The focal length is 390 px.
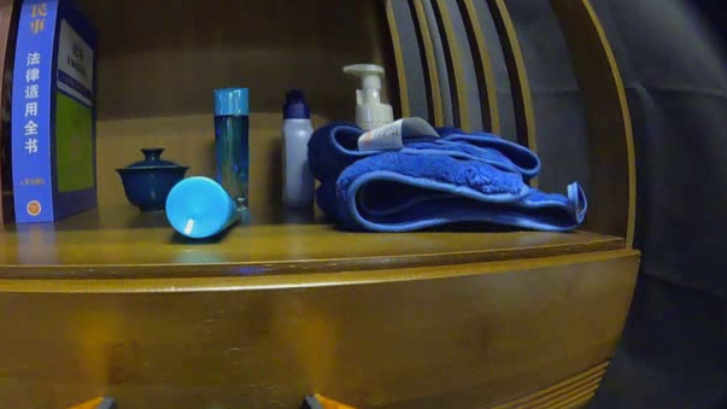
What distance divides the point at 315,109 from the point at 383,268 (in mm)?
422

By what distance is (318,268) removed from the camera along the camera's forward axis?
0.150 metres

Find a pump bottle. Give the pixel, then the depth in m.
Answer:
(368,99), 0.462 m

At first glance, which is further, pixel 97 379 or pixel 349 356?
pixel 349 356

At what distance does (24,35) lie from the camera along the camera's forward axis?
23.9 cm

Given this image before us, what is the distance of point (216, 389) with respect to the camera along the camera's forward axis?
12.5 cm

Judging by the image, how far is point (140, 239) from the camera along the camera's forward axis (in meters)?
0.182

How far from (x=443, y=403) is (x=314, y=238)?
119 mm

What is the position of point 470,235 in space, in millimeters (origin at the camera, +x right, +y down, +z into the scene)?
(67, 19, 237)

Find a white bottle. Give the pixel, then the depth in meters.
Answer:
(297, 149), 0.415 meters

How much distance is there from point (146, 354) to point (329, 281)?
0.242 feet

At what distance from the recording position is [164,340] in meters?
0.117

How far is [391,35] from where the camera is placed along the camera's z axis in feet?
1.804

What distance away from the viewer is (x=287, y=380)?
0.446ft

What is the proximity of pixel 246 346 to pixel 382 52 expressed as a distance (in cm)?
55.6

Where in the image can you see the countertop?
[105, 250]

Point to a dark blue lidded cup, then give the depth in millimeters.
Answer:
(151, 179), 352 millimeters

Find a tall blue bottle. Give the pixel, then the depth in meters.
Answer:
[232,144], 0.399 meters

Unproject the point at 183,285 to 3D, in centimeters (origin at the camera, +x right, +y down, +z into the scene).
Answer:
(-6.0, 3.2, 12.2)

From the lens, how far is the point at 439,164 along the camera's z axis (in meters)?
0.245

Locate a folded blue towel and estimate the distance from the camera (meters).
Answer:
[443,182], 0.243 meters

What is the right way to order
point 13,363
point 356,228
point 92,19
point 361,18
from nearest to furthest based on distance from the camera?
1. point 13,363
2. point 356,228
3. point 92,19
4. point 361,18

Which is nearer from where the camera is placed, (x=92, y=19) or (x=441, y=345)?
(x=441, y=345)
